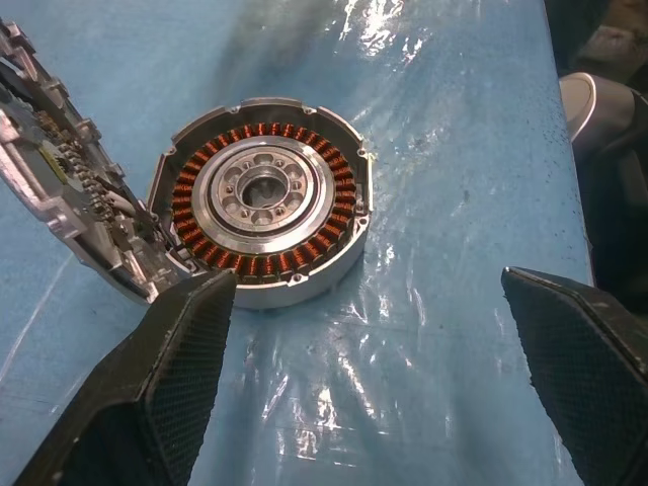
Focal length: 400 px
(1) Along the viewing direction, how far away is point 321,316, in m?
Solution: 0.168
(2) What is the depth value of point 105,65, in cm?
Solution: 24.8
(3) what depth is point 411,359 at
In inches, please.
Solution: 6.3
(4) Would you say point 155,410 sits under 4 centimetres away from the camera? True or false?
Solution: False.
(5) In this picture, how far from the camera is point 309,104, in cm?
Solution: 22.8
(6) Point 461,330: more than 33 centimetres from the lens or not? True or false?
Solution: False.
